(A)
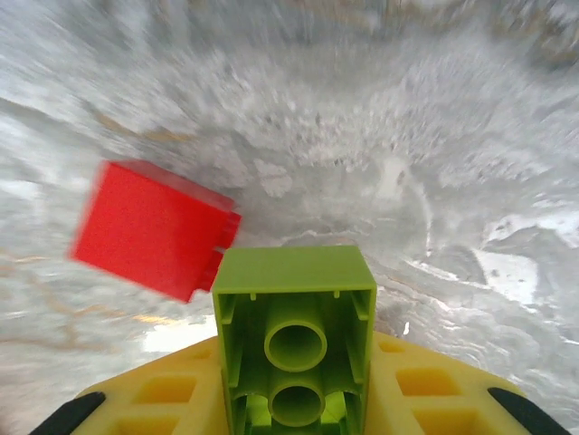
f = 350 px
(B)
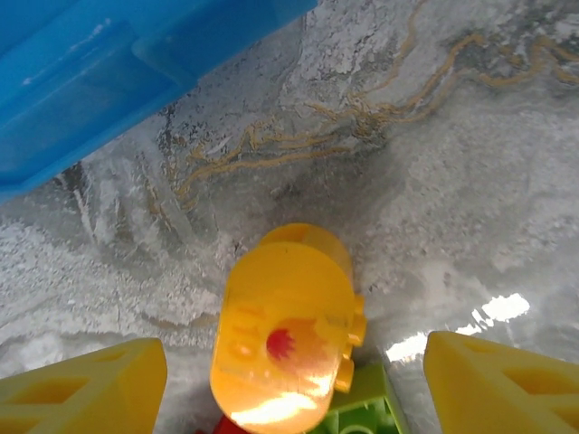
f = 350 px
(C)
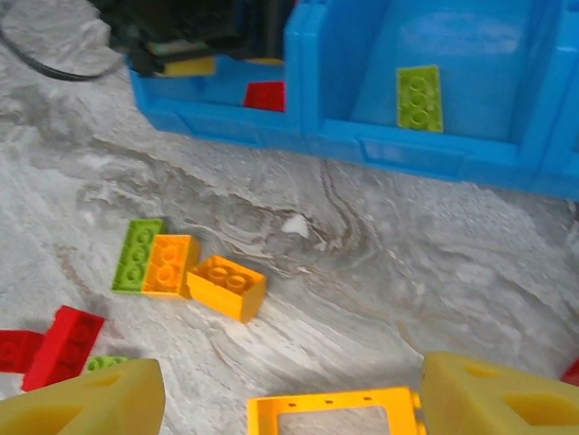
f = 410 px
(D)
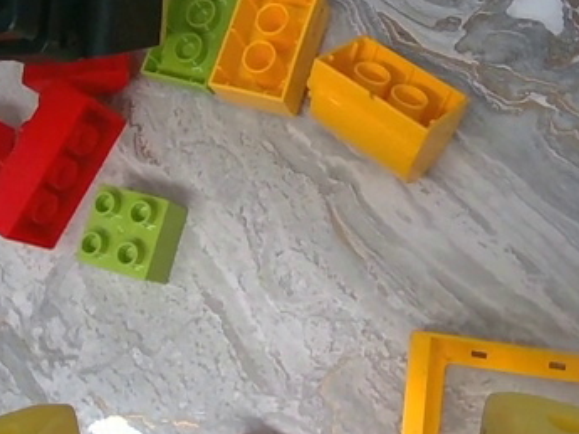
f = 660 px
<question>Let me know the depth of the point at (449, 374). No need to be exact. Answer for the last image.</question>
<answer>Roughly 23 centimeters.</answer>
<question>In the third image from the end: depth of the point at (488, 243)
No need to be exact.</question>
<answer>Roughly 12 centimeters.</answer>
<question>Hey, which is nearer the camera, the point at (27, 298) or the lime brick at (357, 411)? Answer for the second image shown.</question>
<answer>The lime brick at (357, 411).</answer>
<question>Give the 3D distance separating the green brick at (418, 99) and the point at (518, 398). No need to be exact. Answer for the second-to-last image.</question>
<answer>Roughly 29 centimeters.</answer>
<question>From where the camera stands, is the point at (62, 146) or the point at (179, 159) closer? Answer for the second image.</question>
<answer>The point at (62, 146).</answer>
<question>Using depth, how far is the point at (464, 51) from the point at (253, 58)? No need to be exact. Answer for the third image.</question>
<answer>Roughly 20 centimeters.</answer>
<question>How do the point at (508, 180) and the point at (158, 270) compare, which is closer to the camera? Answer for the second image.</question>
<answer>The point at (508, 180).</answer>
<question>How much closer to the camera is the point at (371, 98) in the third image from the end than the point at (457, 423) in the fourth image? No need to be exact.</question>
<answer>11 centimeters.</answer>
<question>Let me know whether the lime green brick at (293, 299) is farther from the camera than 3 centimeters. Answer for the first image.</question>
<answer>Yes.</answer>
